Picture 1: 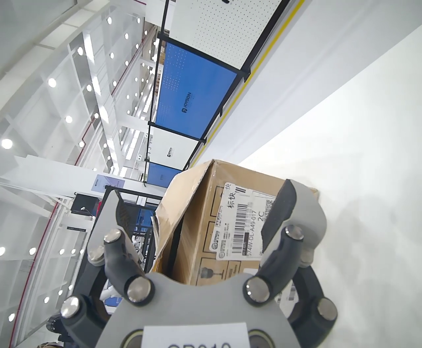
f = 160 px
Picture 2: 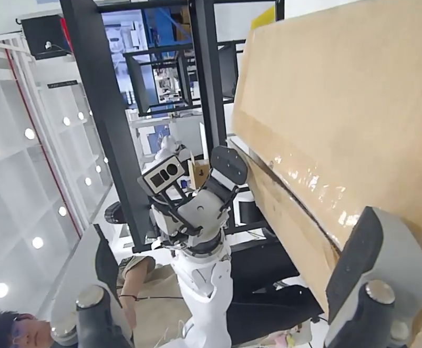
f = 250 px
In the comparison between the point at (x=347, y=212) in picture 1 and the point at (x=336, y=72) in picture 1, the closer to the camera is the point at (x=347, y=212) in picture 1.
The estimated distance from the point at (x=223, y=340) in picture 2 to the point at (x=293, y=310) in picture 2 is 0.41 m.
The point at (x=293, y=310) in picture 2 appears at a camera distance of 0.85 m.
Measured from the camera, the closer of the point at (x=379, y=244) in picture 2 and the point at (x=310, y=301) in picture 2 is the point at (x=379, y=244) in picture 2.
